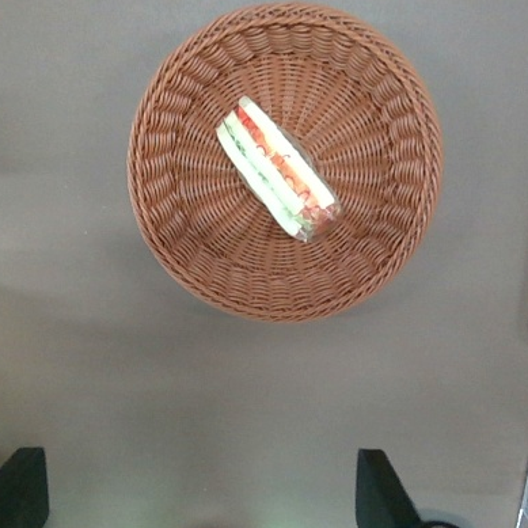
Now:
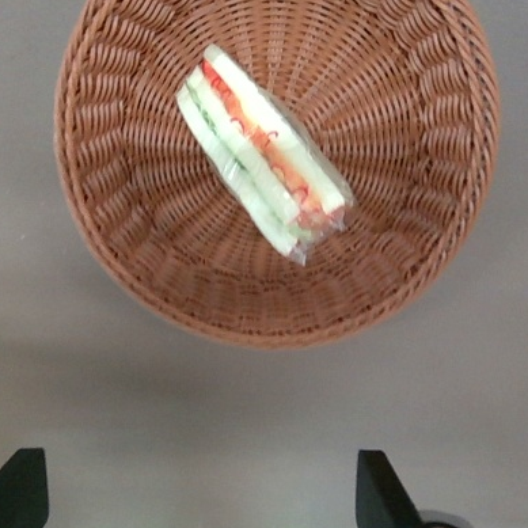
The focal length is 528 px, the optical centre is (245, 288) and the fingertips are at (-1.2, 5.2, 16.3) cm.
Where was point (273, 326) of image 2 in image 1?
[277, 304]
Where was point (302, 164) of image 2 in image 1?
[306, 176]
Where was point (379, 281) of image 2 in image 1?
[358, 272]
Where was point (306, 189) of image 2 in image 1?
[308, 192]
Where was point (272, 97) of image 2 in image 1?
[285, 132]
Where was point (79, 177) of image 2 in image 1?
[142, 184]
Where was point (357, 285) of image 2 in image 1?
[342, 276]
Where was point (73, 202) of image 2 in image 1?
[136, 202]
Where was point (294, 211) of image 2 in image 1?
[300, 206]
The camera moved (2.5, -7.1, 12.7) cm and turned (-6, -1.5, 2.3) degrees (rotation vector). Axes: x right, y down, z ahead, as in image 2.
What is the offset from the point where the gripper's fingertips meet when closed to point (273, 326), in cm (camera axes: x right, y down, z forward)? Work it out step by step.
Same point in image 1: (277, 304)
Lens distortion: small
Corrected for the turn = (277, 304) rotated by (6, 1.5, -2.3) degrees = (291, 247)
Disparity in y = 247 − 326 = -79 px
Pixels from centre = 247 − 288 = -41 px
Depth = (focal length × move down − pixels from centre × move ahead) / disparity = (528 × (-7.1) − (-41) × 12.7) / (-79) = (-3748.8 − (-520.7)) / (-79) = -3228.1 / (-79) = 40.9 cm
Right of the camera = (x − centre x) × depth / focal length = (273 − 245) × 40.9 / 528 = 2.2 cm
Down from the camera = (y − centre y) × depth / focal length = (326 − 288) × 40.9 / 528 = 2.9 cm
Offset = (right, down, depth) − fingertips = (2.2, 2.9, 40.9) − (-1.2, 5.2, 16.3) = (3.4, -2.3, 24.6) cm
Between the fingers? no
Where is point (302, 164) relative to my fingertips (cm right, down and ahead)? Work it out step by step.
Same point in image 1: (306, 176)
Lens distortion: small
Corrected for the turn = (306, 176) rotated by (6, 1.5, -2.3) degrees = (316, 113)
Disparity in y = 113 − 164 = -51 px
Pixels from centre = 113 − 288 = -175 px
Depth = (focal length × move down − pixels from centre × move ahead) / disparity = (528 × (-7.1) − (-175) × 12.7) / (-51) = (-3748.8 − (-2222.5)) / (-51) = -1526.3 / (-51) = 29.9 cm
Right of the camera = (x − centre x) × depth / focal length = (302 − 245) × 29.9 / 528 = 3.2 cm
Down from the camera = (y − centre y) × depth / focal length = (164 − 288) × 29.9 / 528 = -7.0 cm
Offset = (right, down, depth) − fingertips = (3.2, -7.0, 29.9) − (-1.2, 5.2, 16.3) = (4.4, -12.2, 13.6) cm
Between the fingers? no
